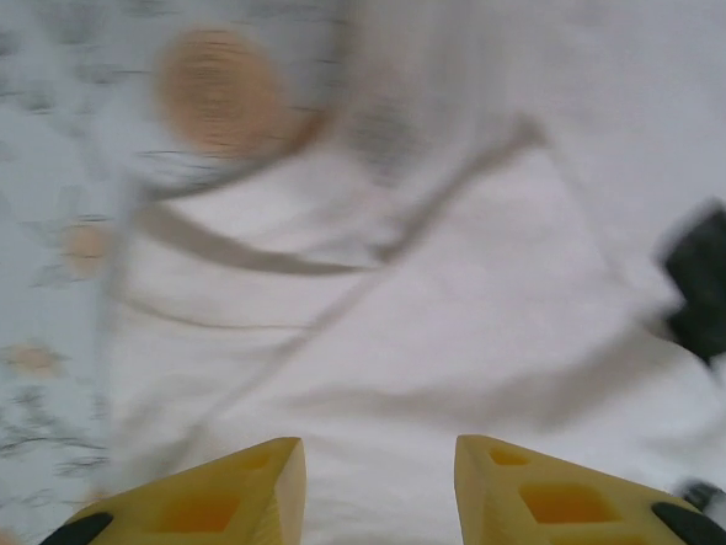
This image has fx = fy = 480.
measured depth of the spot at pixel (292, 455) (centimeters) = 8
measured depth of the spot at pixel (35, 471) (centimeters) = 18
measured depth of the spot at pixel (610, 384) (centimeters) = 21
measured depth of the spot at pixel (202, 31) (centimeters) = 15
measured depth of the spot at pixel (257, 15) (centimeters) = 15
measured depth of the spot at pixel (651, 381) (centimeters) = 21
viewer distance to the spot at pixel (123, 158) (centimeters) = 16
